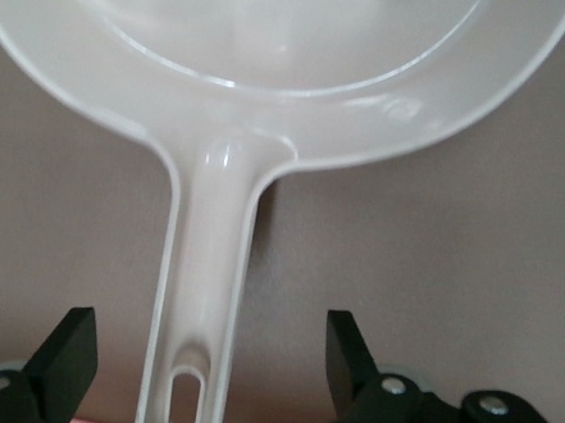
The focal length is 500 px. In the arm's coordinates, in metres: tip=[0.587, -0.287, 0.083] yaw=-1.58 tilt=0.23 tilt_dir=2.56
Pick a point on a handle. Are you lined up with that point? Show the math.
Handle: at (221, 180)
Where the gripper would land: (219, 314)
Error right in the picture ≈ 0.000 m
Error up in the picture ≈ 0.047 m
Picture right, in the arm's axes = (cos(yaw), sin(yaw)) = (cos(-1.58), sin(-1.58)) = (-0.009, -1.000)
Picture up, in the arm's axes = (-sin(yaw), cos(yaw)) = (1.000, -0.009)
Move = error right * picture right + error up * picture up = 0.000 * (-0.009, -1.000) + 0.047 * (1.000, -0.009) = (0.047, 0.000) m
Goal = tip + move = (0.587, -0.287) + (0.047, 0.000) = (0.634, -0.287) m
Length of the move = sqrt(0.047^2 + 0.000^2) = 0.047 m
Lined up (within 0.02 m)? 0.047 >= 0.02, so no
